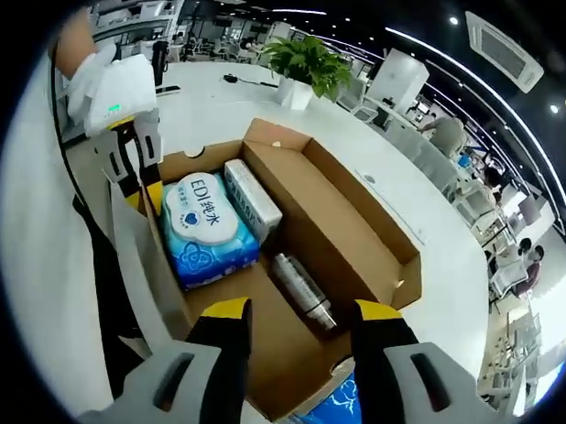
What's the spatial distance between the spot at pixel (387,286) and the spot at pixel (134,175)? I need it in centimetres. Digits only. 32.1
closer to camera: the spot at pixel (201,168) or the spot at pixel (387,286)? spot at pixel (387,286)
If I'm looking through this camera, how far away is the spot at pixel (266,327)? I need it in centimetres. Digits only. 19.8
